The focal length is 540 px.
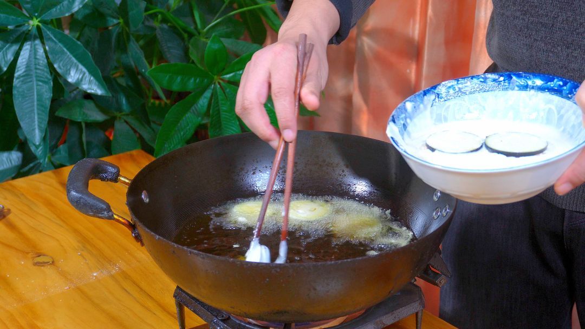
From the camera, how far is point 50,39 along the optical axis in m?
1.44

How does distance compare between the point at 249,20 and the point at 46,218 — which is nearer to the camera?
the point at 46,218

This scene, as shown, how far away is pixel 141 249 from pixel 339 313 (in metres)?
0.58

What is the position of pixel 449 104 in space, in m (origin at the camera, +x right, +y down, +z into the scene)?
(0.23, -0.09, 0.78)

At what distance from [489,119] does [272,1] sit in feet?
3.87

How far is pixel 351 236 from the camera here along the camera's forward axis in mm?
894

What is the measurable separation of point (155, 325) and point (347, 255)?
343mm

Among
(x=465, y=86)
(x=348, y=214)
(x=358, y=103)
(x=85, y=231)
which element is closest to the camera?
(x=465, y=86)

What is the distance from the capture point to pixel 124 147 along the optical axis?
1792mm

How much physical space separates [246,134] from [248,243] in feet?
0.90

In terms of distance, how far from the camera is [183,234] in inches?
36.1

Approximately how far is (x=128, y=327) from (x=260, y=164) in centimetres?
40

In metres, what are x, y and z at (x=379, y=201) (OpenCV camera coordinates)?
(0.17, 0.07, 1.01)

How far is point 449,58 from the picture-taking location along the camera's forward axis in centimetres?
141

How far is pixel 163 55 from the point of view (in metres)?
1.79

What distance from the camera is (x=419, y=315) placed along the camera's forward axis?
0.79 meters

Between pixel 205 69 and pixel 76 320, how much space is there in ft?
3.13

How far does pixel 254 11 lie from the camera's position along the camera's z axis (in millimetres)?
1907

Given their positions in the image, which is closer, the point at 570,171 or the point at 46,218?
the point at 570,171

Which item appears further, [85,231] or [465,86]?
[85,231]

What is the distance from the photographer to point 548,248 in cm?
108

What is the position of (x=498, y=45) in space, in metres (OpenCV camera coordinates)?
(0.39, -0.22, 1.01)

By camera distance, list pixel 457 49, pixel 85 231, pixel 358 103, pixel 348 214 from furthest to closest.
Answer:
pixel 358 103, pixel 457 49, pixel 85 231, pixel 348 214
